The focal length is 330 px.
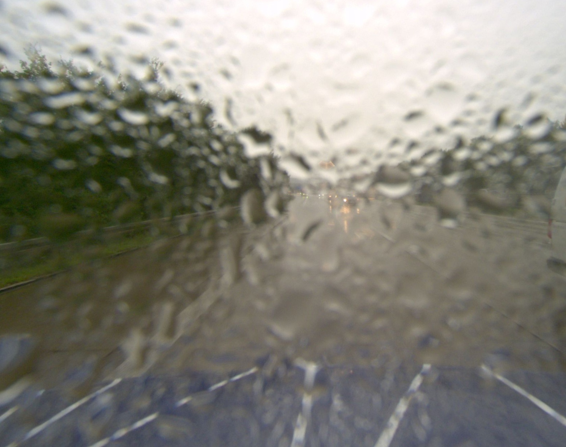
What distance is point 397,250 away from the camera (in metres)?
9.09

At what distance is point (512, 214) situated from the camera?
5.25 m

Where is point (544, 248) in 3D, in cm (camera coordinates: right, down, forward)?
(376, 36, 440)

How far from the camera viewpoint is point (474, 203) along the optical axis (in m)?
22.3

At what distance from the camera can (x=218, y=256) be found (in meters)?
9.40

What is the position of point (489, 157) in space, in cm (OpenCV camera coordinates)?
(4548, -1449, 6716)

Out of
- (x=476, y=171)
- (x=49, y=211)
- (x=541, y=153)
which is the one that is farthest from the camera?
(x=476, y=171)

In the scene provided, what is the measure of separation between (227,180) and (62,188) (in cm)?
2185

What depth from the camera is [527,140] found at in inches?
2069

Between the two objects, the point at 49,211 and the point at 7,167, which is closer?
the point at 7,167

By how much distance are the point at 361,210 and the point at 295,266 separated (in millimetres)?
22570

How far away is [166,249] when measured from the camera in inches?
484

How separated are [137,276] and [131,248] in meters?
3.53

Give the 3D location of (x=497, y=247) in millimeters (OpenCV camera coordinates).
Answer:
(3964, 449, 5741)

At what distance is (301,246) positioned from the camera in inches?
415

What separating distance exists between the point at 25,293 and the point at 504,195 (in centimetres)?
876

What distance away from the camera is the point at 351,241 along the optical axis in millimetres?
11139

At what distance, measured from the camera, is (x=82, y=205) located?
1482cm

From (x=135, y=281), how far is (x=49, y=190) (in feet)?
26.7

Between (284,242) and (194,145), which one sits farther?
(194,145)

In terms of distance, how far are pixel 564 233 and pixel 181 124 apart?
22669 millimetres

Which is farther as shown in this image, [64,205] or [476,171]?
[476,171]

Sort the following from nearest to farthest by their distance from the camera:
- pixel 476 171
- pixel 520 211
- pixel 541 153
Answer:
1. pixel 520 211
2. pixel 541 153
3. pixel 476 171
